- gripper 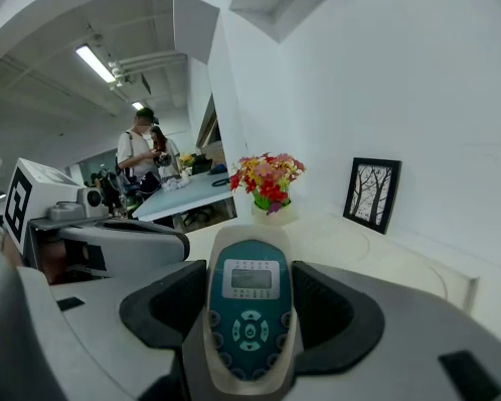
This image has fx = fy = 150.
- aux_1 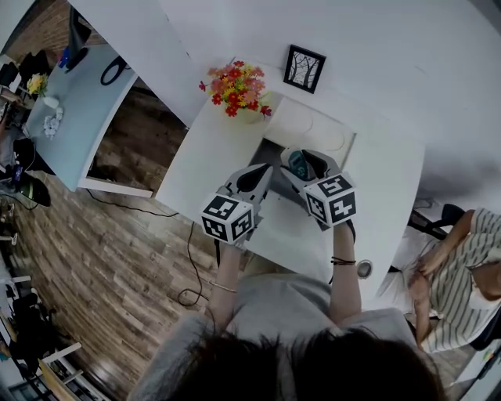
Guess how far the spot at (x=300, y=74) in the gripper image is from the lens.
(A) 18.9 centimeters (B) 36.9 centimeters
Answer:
(B)
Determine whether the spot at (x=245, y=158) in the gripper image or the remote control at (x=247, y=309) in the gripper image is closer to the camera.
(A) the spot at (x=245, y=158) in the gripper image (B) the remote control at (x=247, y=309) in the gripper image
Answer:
(B)
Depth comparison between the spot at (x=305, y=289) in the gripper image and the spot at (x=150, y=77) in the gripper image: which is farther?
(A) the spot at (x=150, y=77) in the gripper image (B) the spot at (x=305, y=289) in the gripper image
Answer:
(A)
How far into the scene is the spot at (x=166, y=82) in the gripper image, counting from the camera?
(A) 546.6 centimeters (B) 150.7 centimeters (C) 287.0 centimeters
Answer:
(C)
